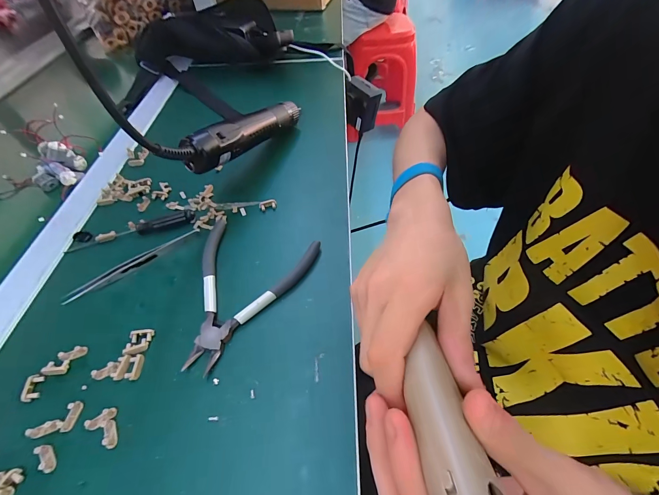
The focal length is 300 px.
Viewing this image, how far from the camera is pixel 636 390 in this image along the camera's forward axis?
21.5 centimetres

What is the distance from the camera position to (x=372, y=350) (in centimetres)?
15.9

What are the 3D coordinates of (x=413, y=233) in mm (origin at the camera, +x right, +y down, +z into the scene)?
(61, -10, 218)

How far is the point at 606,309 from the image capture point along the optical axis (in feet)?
0.727

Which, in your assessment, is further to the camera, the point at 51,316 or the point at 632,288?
the point at 51,316

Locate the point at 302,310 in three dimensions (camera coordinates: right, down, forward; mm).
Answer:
(-25, 57, 272)

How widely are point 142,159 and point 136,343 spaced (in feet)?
0.862

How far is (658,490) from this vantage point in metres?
0.181

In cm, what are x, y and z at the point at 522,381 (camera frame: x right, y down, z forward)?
(18.5, 12.9, 29.2)

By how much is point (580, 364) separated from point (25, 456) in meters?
0.414

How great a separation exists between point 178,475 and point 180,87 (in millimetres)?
543

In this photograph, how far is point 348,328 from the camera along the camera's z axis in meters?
0.261

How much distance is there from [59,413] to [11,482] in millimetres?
41

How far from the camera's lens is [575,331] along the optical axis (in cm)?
23.8

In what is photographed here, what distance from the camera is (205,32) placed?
506 millimetres

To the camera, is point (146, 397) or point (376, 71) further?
point (376, 71)

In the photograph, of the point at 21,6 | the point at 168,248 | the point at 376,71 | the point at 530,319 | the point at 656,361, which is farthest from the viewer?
the point at 376,71

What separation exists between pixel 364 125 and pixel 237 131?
33.0cm

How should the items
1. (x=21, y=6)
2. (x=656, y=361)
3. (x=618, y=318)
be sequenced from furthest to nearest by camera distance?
1. (x=21, y=6)
2. (x=618, y=318)
3. (x=656, y=361)

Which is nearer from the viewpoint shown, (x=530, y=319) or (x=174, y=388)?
(x=174, y=388)

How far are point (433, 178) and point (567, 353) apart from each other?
0.180m

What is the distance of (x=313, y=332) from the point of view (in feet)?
0.852

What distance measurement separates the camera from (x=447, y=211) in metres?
0.236
